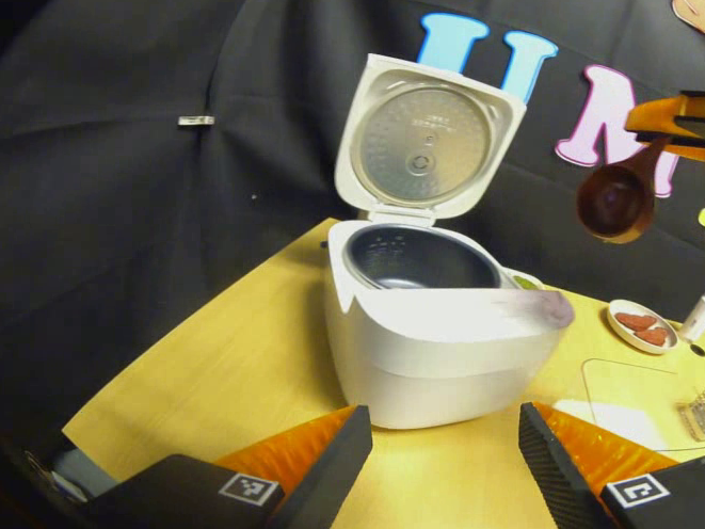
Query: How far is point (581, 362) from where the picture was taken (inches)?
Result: 18.6
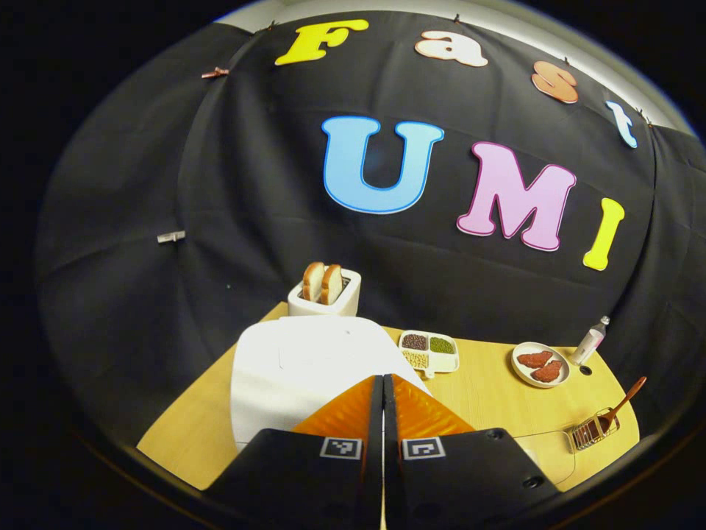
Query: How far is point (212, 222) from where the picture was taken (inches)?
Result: 26.7
